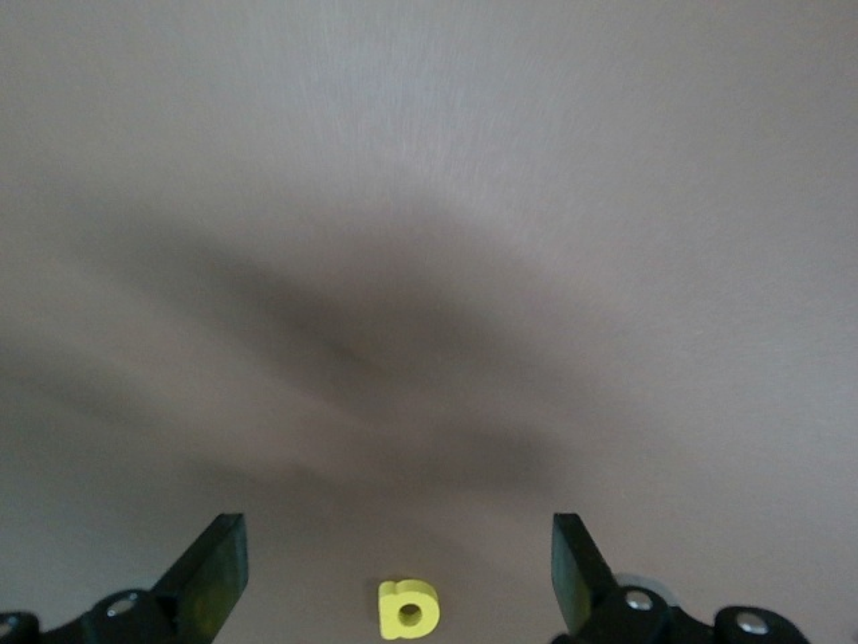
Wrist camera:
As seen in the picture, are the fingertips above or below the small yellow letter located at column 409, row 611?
Above.
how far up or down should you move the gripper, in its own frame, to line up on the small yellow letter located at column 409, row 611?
6.5cm down.
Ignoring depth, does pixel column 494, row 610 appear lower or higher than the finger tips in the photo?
Lower.
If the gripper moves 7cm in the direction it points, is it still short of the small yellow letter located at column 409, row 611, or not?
Nope.
